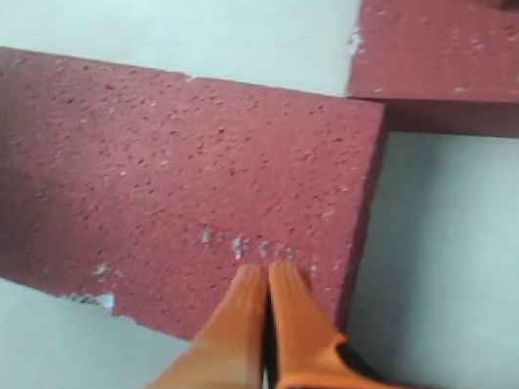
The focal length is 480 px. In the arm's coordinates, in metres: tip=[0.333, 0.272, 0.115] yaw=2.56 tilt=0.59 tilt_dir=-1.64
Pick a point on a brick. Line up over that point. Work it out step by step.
Brick: pixel (128, 182)
Where the gripper would land: (326, 277)
Gap right in the picture ≈ -0.093 m
Gap up in the picture ≈ 0.041 m
Picture right, in the arm's axes = (cos(yaw), sin(yaw)) = (cos(2.56), sin(2.56)) = (-0.836, 0.549)
Picture up, in the arm's axes = (-sin(yaw), cos(yaw)) = (-0.549, -0.836)
Move = gap right · picture right + gap up · picture up = -0.093 · (-0.836, 0.549) + 0.041 · (-0.549, -0.836) = (0.055, -0.085) m
Goal = tip + move = (0.333, 0.272) + (0.055, -0.085) = (0.388, 0.187) m
Distance to move = √(0.055² + (-0.085)²) = 0.101 m
Lined up before moving (within 0.02 m)? 0.101 ≥ 0.02, so no
